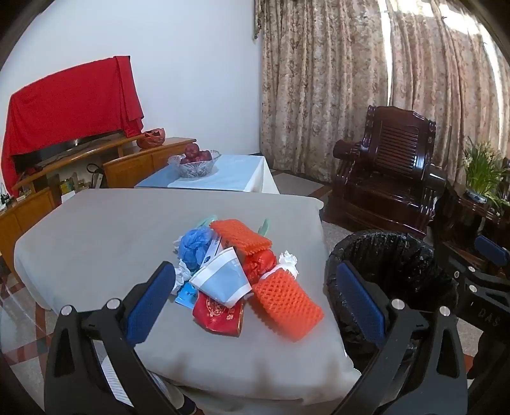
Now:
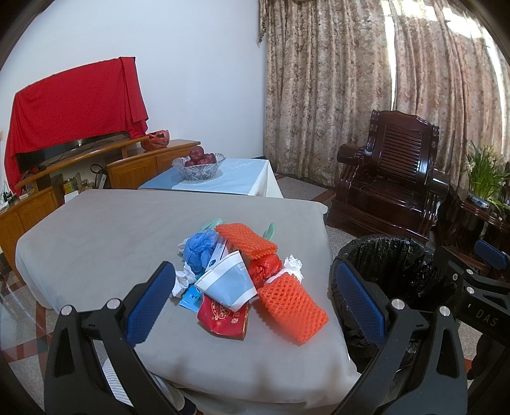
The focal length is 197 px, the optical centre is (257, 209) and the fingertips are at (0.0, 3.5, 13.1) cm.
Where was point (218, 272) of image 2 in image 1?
[212, 268]
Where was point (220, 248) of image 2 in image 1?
[215, 245]
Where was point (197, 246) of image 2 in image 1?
[192, 243]
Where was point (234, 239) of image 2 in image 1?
[228, 235]
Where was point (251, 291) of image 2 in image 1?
[246, 287]
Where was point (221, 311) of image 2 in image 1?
[216, 308]
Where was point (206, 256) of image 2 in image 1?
[201, 252]
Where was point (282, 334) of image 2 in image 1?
[278, 330]
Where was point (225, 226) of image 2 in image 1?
[220, 222]
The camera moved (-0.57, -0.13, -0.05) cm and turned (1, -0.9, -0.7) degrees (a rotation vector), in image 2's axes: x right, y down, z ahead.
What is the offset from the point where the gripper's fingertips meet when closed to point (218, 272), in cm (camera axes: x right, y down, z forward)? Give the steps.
Same point in image 1: (212, 268)
Lens distortion: small
Without the rotation = (212, 268) rotated by (-1, 0.9, 0.7) degrees = (214, 271)
Shift in x = 214 - 218 = -4 px, too small to triangulate
Depth ≈ 28.2 cm
Right of the camera ≈ -5.8 cm
Down from the camera ≈ 9.4 cm
From the fingertips = (right, down, depth) - fingertips = (-5.8, 9.4, 28.2) - (0.0, 3.5, 13.1) = (-5.8, 5.9, 15.1) cm
Between the fingers? no
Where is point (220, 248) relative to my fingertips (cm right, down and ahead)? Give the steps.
Same point in image 1: (215, 245)
Lens distortion: small
Without the rotation = (215, 245) rotated by (-1, 0.9, 0.7) degrees = (218, 248)
Shift in x = 218 - 220 = -2 px, too small to triangulate
Depth ≈ 36.2 cm
Right of the camera = (x - centre x) · depth / focal length = (220 - 257) · 36.2 / 197 = -6.8 cm
Down from the camera = (y - centre y) · depth / focal length = (248 - 209) · 36.2 / 197 = 7.2 cm
From the fingertips = (right, down, depth) - fingertips = (-6.8, 7.2, 36.2) - (0.0, 3.5, 13.1) = (-6.8, 3.7, 23.1) cm
Between the fingers? no
